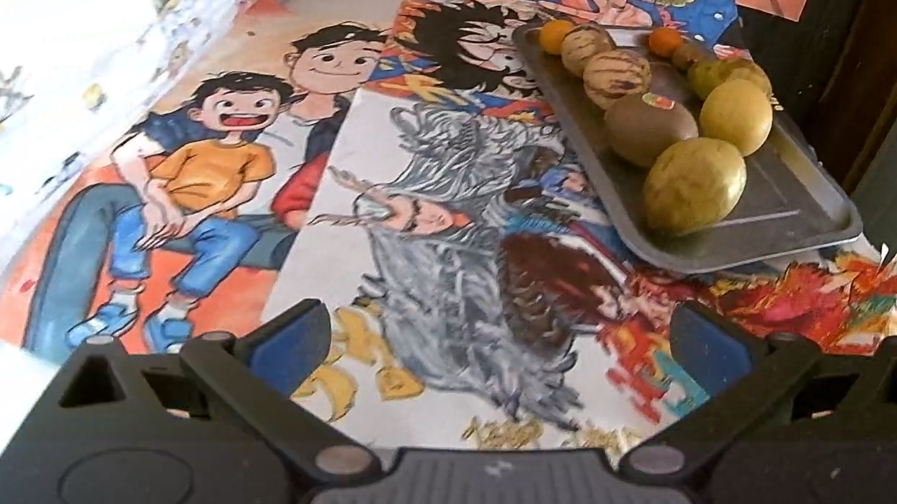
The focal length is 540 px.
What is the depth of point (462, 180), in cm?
31.4
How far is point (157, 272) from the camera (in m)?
0.22
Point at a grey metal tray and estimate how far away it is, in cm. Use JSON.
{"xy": [784, 207], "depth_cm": 33.8}
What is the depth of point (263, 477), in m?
0.05
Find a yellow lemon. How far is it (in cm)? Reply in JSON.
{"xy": [735, 117], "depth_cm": 35.3}
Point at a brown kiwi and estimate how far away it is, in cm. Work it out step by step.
Location: (648, 130)
Edges: (611, 148), (680, 103)
Apparent size = sqrt((680 - 611)^2 + (148 - 103)^2) = 82 px
Actual size: about 5.4 cm
Depth = focal length * actual size / apparent size = 540 * 5.4 / 82 = 35.6 cm
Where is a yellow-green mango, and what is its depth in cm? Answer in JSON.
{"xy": [693, 185], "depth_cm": 28.0}
